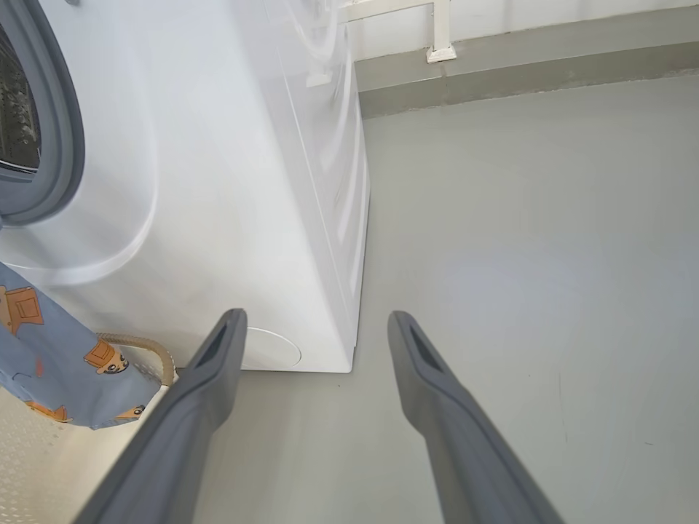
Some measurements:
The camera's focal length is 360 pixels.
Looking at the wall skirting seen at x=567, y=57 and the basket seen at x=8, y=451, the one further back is the wall skirting.
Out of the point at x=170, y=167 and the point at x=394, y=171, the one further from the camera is the point at x=394, y=171.
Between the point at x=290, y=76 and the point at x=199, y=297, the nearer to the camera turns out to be the point at x=290, y=76.
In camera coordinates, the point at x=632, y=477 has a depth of thirteen inches.
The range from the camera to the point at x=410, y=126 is thirty-two inches.
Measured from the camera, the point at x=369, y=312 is twenty inches away.
